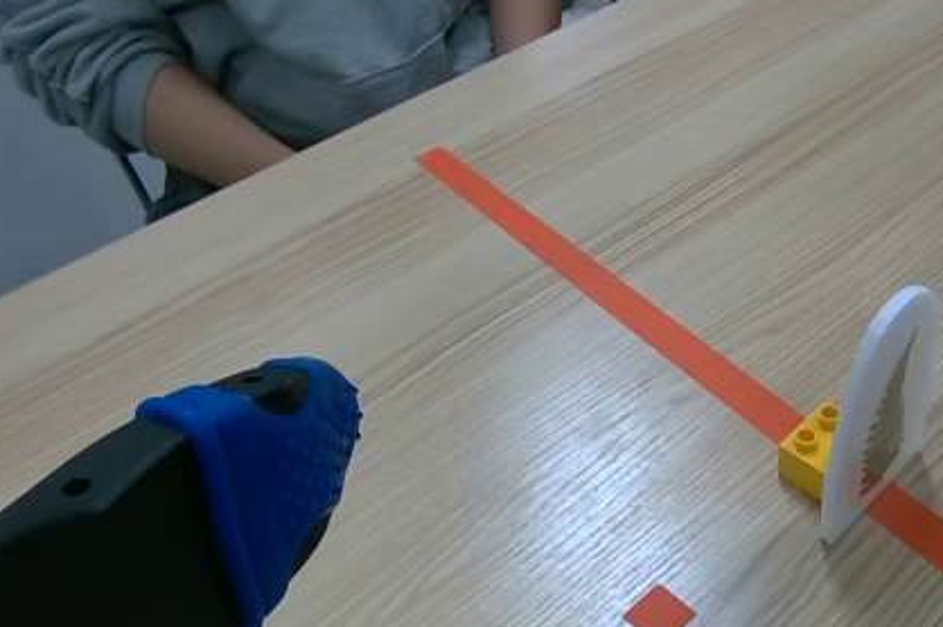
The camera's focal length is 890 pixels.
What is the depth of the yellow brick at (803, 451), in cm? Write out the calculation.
Real span ≈ 3.0 cm
Edges: (795, 488), (813, 413)
Span in pixels = √((813 − 795)² + (488 − 413)²) = 77 px
Distance = focal length × real span / span in pixels = 890 × 3.0 / 77 = 34.7 cm
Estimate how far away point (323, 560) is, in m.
0.346
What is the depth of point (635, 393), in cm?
39.1
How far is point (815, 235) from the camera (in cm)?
44.9
